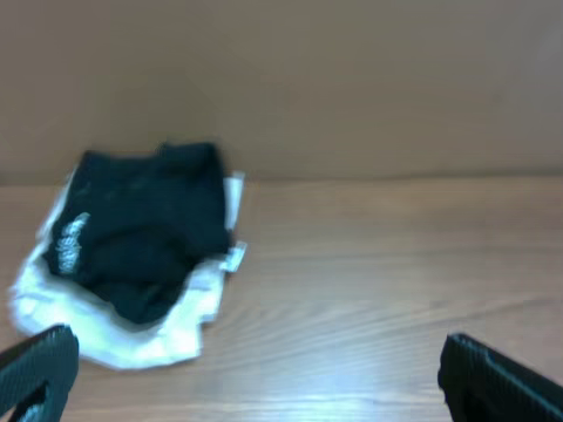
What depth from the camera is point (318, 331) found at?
21.68 inches

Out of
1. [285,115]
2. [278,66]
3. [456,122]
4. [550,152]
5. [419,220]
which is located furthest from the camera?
[550,152]

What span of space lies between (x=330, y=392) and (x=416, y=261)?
257 millimetres

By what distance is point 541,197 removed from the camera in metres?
0.74

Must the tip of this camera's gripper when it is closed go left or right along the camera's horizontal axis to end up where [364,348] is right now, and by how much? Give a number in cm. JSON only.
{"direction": "right", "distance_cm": 12.2}

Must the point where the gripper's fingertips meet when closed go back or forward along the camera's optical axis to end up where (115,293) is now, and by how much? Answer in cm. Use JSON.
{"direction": "forward", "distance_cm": 32.7}

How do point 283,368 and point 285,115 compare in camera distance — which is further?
point 285,115

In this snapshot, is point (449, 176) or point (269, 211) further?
point (449, 176)

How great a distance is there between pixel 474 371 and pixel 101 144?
0.64 meters

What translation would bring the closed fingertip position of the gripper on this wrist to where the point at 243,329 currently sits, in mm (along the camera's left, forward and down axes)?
(49, 447, 136)

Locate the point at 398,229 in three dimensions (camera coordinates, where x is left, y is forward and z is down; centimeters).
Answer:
(-20.1, 67.1, 3.2)

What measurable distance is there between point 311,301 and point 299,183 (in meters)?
0.23

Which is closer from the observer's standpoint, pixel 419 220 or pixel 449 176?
pixel 419 220

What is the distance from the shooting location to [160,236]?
458 millimetres

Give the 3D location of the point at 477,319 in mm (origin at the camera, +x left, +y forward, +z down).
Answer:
(-293, 583, 163)

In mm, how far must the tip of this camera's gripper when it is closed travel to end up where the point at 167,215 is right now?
406

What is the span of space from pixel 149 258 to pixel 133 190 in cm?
9.7

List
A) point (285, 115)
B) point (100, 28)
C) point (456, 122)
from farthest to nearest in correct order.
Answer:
point (456, 122), point (285, 115), point (100, 28)

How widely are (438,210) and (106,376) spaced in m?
0.60

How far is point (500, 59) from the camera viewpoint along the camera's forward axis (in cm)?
53.2

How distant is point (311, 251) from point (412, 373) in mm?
227

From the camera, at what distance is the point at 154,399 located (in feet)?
1.57

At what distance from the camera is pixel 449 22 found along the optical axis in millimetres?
476

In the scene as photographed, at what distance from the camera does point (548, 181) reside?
0.77m

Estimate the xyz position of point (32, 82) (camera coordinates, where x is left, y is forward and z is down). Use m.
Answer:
(0.340, 0.498, -0.175)

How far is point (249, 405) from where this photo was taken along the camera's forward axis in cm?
48.4

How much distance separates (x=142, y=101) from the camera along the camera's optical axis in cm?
54.1
